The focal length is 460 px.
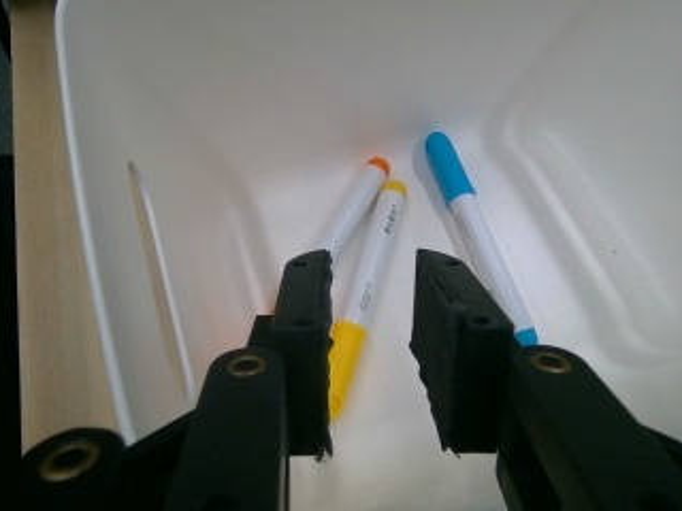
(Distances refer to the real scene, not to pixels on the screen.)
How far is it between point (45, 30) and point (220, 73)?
223 millimetres

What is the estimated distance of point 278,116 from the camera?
0.225m

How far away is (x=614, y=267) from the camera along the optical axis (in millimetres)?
255

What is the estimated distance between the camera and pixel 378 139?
10.58 inches

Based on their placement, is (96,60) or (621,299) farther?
(621,299)

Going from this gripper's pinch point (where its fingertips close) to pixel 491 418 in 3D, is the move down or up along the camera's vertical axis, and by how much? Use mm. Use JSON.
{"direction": "down", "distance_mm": 20}

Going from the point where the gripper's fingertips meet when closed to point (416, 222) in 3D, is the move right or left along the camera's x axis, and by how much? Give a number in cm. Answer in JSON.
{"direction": "right", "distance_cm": 3.7}

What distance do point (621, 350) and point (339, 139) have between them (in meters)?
0.189

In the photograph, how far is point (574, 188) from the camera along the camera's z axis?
0.274 m

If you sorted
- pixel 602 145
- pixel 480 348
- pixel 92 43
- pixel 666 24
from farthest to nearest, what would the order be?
1. pixel 602 145
2. pixel 666 24
3. pixel 92 43
4. pixel 480 348

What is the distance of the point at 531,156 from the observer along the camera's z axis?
28.9cm

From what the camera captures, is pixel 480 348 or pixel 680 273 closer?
pixel 480 348

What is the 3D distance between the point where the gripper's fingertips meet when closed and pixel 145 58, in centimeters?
12.0

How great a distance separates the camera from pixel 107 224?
0.363 feet

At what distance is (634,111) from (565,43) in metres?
0.051

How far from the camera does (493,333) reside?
0.233 ft

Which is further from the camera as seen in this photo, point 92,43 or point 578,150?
point 578,150

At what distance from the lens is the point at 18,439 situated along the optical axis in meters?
0.249

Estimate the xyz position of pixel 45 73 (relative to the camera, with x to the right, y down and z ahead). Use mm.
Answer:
(-199, -123, 307)

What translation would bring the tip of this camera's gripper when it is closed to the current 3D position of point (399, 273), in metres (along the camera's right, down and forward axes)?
(0.025, 0.003, 0.144)

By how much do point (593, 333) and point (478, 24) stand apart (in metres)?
0.170

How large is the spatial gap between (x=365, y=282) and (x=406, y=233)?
0.040m

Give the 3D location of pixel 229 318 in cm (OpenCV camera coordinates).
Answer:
(-5.6, 3.1, 23.0)

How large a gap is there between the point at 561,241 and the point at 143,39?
0.764 ft

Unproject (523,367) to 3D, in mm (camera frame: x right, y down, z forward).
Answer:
(27, 16, 68)

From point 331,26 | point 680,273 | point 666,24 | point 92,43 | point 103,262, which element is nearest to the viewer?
point 103,262

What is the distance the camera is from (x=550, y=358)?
7.0 centimetres
